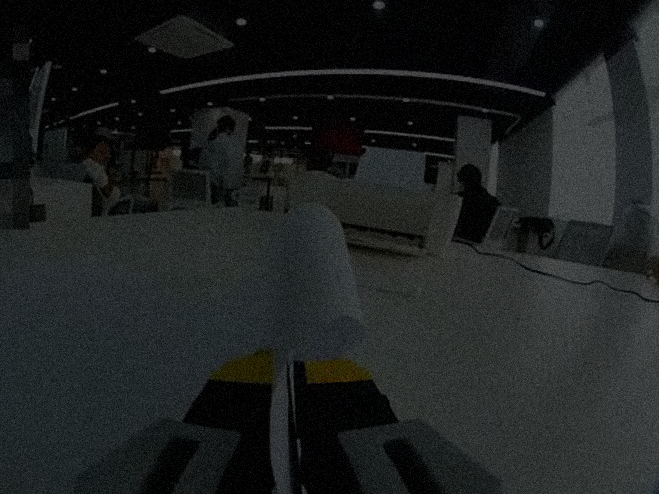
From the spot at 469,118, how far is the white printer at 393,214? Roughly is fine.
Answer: The spot at 469,118 and the white printer at 393,214 sit about 5.2 m from each other.
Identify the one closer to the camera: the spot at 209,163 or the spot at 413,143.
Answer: Between the spot at 209,163 and the spot at 413,143, the one that comes first in depth is the spot at 209,163.
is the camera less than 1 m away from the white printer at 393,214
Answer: Yep
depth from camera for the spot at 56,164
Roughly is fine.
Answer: From where the picture was taken, the spot at 56,164 is about 2.1 m away.
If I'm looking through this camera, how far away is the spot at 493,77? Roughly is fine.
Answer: From the lens, the spot at 493,77 is about 3.2 m away.
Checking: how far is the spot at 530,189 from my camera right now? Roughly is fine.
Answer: The spot at 530,189 appears at a camera distance of 3.9 m.
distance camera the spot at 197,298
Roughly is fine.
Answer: The spot at 197,298 sits 0.3 m from the camera.
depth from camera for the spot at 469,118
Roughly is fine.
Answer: Along the camera's viewing axis, the spot at 469,118 is 4.7 m out.
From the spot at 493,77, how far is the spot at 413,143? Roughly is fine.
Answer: Measured in 3D, the distance from the spot at 493,77 to the spot at 413,143 is 2.1 m.
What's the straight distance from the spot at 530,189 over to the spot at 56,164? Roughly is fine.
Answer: From the spot at 530,189 to the spot at 56,164 it is 6.6 m.
